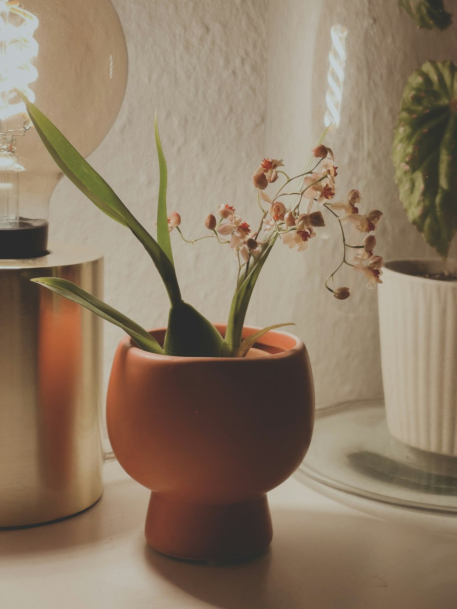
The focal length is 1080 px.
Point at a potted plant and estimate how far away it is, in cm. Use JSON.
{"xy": [209, 370], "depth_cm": 51.0}
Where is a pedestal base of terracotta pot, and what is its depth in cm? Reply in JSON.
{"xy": [208, 529], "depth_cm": 53.6}
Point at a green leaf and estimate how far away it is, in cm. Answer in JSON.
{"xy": [98, 193], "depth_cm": 52.5}
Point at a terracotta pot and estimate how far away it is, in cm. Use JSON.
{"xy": [211, 440], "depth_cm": 51.0}
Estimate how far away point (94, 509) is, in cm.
60.2
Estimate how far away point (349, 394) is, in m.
0.651
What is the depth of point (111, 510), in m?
0.601
